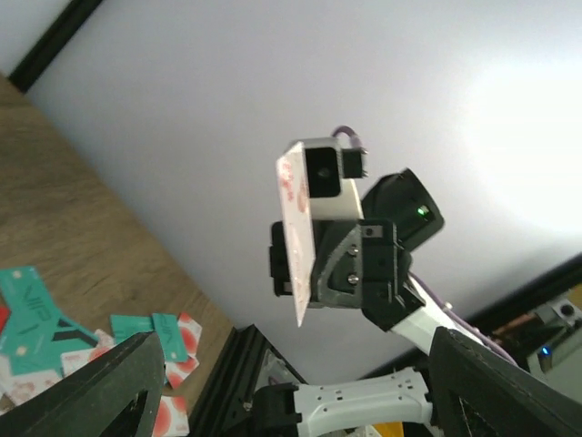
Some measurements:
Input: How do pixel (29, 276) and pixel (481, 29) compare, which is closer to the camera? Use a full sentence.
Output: Depth-wise, of pixel (29, 276) and pixel (481, 29), the nearer is pixel (29, 276).
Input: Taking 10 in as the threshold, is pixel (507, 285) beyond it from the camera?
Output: yep
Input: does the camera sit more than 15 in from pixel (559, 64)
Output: yep
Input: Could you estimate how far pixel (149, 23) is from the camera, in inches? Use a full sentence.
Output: The z-distance from the camera to pixel (149, 23) is 27.7 in.
